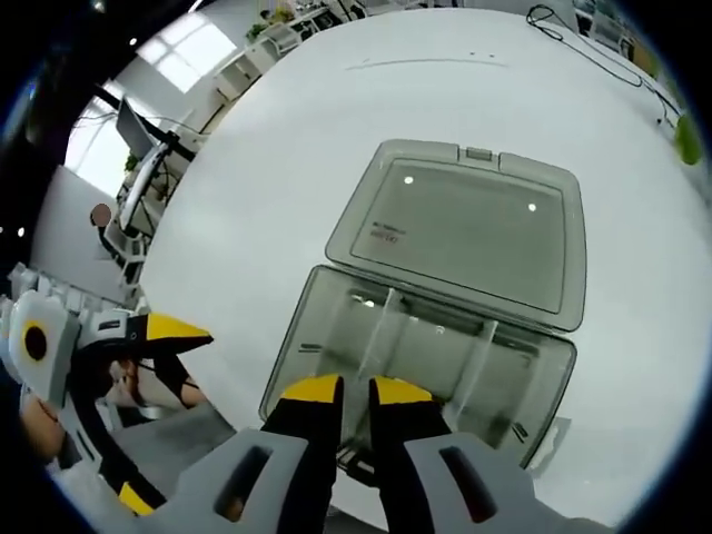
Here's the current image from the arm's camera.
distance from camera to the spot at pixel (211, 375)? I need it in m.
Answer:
0.222 metres
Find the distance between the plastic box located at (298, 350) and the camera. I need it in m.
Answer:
0.149 metres
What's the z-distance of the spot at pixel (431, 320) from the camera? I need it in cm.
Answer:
15.1 centimetres
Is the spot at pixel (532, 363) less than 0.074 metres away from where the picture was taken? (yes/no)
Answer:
no
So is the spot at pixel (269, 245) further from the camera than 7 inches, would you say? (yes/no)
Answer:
yes
